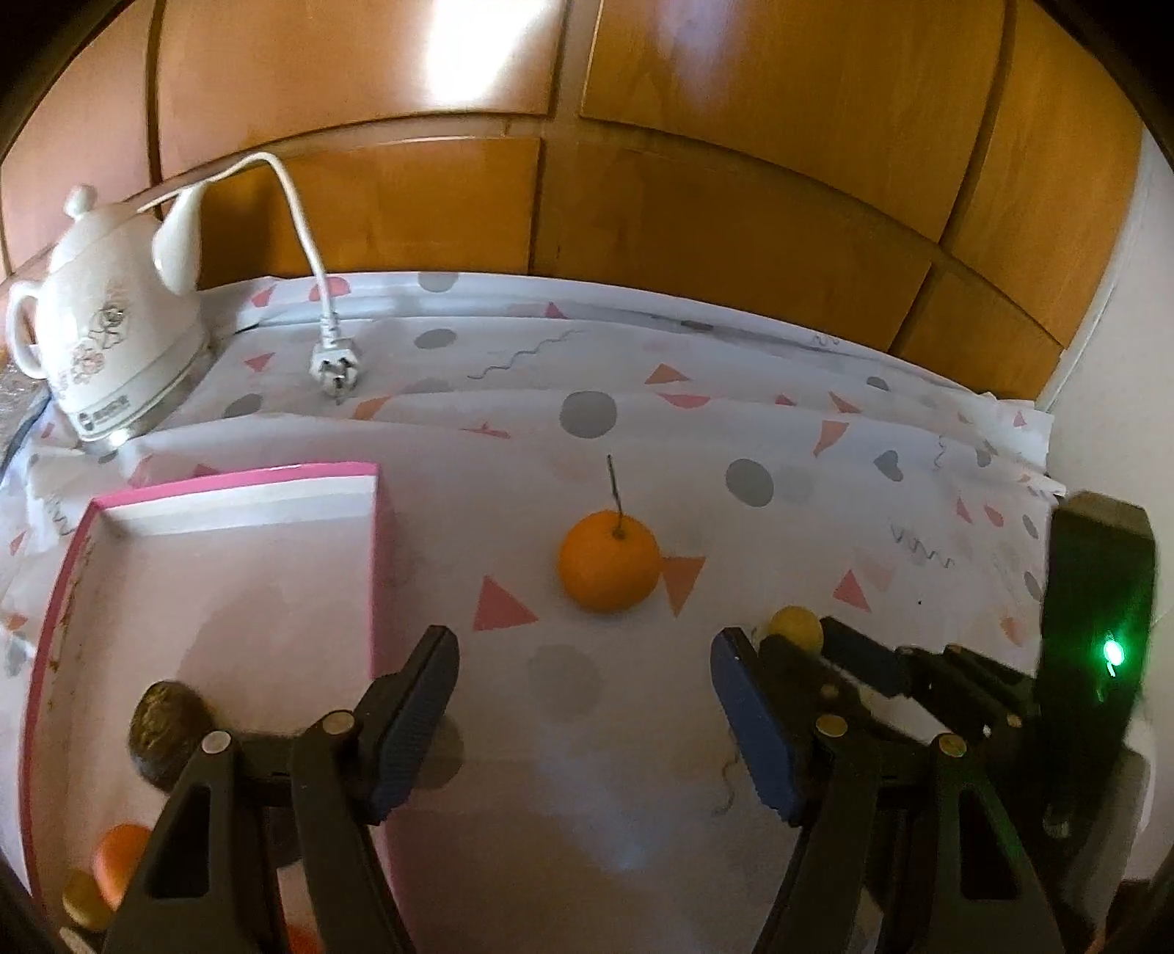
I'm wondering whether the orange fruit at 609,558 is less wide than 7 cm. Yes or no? yes
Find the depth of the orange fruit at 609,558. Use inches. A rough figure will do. 6 in
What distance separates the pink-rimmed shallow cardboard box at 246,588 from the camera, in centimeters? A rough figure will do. 15 cm
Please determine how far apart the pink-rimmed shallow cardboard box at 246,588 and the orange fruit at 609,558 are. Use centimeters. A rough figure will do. 15 cm
